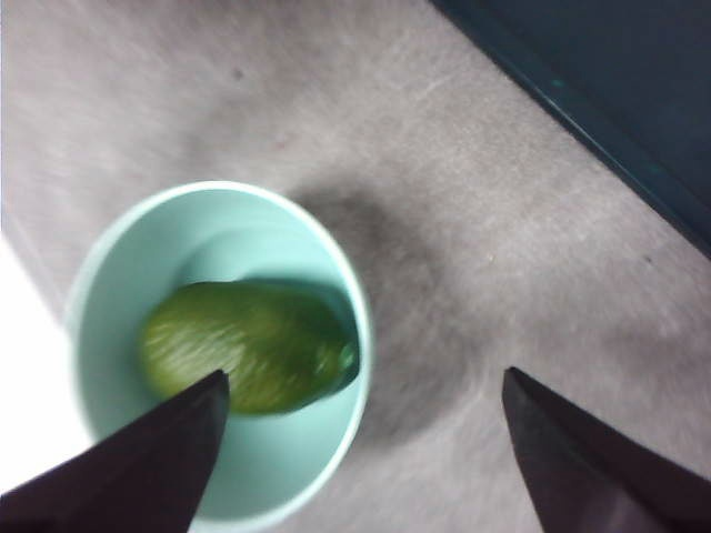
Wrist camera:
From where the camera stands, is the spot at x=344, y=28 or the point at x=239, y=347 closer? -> the point at x=239, y=347
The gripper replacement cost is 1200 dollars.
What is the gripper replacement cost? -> 1200 dollars
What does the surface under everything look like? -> Mottled grey-brown
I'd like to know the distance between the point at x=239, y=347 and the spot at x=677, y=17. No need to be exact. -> 8in
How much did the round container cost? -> I can't tell its price from the photo.
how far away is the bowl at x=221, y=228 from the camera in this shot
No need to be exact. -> 8in
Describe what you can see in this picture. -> A pale mint-green round container holds a shiny dark green object that looks like a vegetable or fruit. It sits on a mottled grey-brown surface, with a dark object in the upper right corner. Two dark gripper fingers reach in from the bottom of the view.
